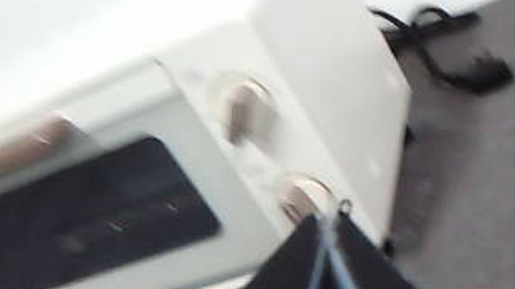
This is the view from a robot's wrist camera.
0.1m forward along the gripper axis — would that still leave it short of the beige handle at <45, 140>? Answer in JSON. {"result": true}
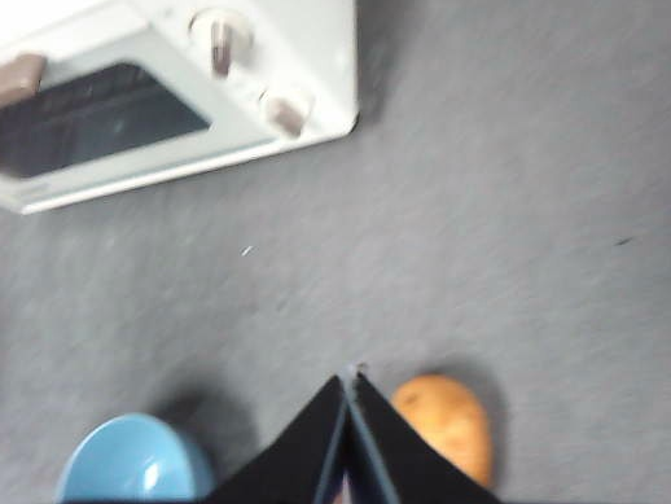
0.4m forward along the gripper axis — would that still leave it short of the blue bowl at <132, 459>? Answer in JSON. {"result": false}
